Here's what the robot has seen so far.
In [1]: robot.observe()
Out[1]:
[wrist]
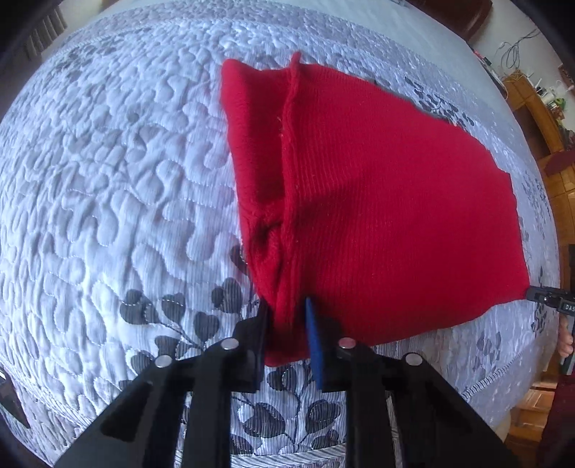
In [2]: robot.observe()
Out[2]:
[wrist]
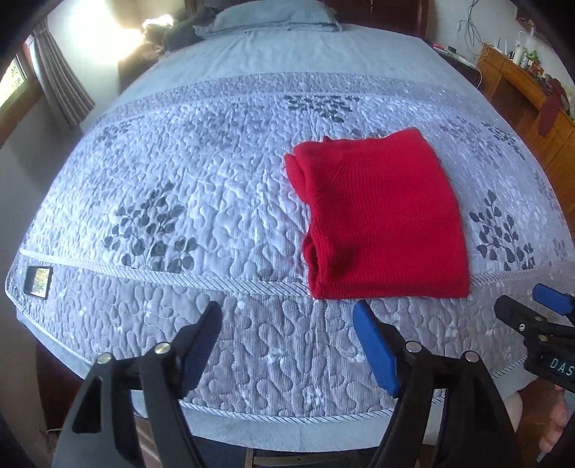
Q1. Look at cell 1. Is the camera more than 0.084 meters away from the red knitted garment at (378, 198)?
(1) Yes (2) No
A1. 1

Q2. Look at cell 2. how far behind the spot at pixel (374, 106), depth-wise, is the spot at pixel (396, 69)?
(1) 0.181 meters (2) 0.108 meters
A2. 2

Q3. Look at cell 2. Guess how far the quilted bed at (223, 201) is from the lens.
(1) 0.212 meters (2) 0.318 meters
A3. 2

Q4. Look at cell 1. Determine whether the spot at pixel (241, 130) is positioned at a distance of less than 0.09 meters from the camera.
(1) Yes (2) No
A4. 2

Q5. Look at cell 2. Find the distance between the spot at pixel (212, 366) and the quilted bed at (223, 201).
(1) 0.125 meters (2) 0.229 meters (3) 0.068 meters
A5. 2

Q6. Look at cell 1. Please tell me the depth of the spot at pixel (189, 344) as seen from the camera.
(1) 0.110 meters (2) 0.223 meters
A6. 1

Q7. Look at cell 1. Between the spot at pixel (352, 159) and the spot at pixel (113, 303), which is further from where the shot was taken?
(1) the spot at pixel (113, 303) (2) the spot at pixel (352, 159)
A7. 2

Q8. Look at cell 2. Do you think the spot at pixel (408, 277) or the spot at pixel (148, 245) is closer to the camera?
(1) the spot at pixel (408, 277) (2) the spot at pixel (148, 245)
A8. 1

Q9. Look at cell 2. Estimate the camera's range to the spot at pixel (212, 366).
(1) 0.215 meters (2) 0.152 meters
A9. 1

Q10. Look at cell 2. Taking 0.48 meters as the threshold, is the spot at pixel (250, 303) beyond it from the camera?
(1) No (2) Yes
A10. 1

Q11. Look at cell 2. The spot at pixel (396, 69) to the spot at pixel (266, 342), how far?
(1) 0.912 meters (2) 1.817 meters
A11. 1

